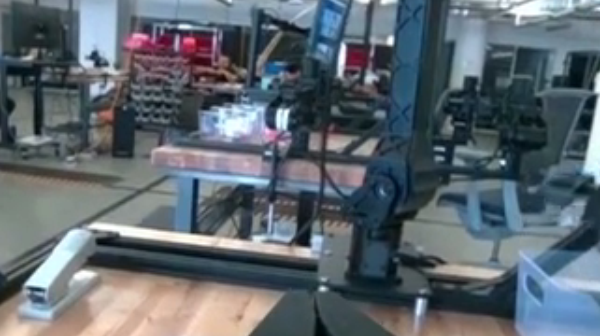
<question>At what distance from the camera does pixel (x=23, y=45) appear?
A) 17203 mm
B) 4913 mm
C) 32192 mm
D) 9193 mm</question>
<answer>B</answer>
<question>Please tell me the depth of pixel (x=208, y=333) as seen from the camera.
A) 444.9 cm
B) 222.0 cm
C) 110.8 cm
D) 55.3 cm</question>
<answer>D</answer>
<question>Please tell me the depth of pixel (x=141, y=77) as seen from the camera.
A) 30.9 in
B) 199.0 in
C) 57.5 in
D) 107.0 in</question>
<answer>B</answer>
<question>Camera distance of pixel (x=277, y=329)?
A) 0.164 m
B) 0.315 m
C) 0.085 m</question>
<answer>C</answer>
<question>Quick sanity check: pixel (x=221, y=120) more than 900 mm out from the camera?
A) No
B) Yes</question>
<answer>B</answer>
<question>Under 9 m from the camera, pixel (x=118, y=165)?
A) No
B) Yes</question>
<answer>B</answer>
